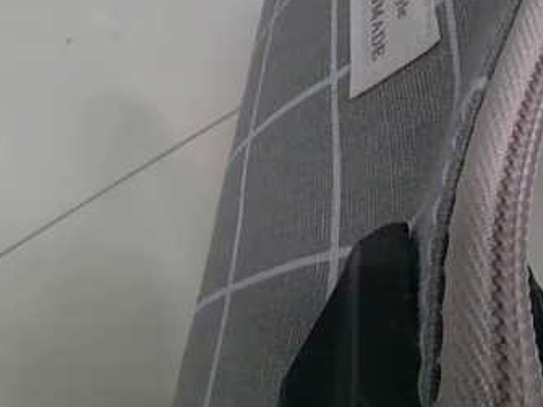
The spot at (478, 85) lies at roughly 84 millimetres from the camera.
The actual distance between the spot at (60, 180) and the spot at (504, 148) is close to 203 millimetres.
The camera is separated from the spot at (60, 180) by 245 millimetres.
From the lens, the spot at (461, 231) is about 65 millimetres away.
The vector from the spot at (461, 231) to the spot at (127, 320) has a length of 136 millimetres.
Taking the spot at (504, 148) as the reference, the spot at (127, 320) is farther away by 116 millimetres.
The camera sees the spot at (513, 247) at a depth of 64 millimetres.
Seen from the camera, the spot at (519, 65) lies at a depth of 76 millimetres.
